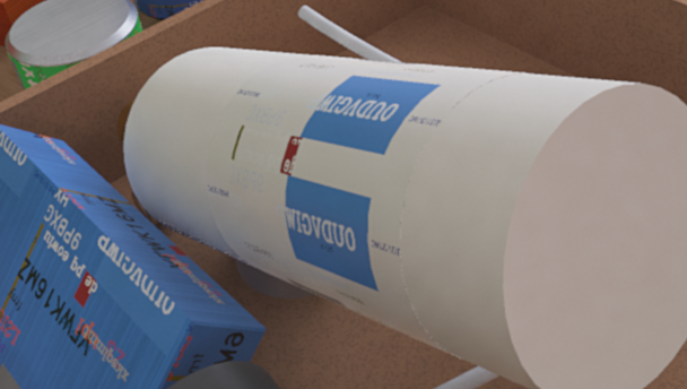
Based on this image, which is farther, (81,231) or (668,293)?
(81,231)

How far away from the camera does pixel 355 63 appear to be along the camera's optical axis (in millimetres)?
338

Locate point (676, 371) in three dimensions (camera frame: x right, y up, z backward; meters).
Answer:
(0.136, -0.072, -0.401)

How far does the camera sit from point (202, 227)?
0.38 meters

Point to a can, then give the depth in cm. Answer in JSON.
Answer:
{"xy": [68, 33], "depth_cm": 60.4}

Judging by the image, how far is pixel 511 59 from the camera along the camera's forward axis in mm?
579

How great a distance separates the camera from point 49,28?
0.61 m

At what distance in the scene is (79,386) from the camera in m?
0.37

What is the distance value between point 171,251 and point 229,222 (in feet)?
0.17

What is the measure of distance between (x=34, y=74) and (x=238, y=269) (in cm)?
21.8

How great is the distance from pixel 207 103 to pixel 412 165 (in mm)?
129

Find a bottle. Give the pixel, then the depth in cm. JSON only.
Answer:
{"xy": [448, 204], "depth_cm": 25.3}

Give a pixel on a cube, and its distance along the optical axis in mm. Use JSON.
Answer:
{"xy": [2, 2], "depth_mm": 640}

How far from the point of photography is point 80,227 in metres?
0.39

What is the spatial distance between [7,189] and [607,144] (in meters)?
0.28

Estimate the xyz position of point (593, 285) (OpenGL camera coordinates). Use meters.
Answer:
(0.066, -0.024, -0.257)

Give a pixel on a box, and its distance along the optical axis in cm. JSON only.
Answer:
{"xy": [75, 292], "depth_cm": 38.1}

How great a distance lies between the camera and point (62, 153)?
45.1 centimetres

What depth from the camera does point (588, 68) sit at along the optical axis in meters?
0.55
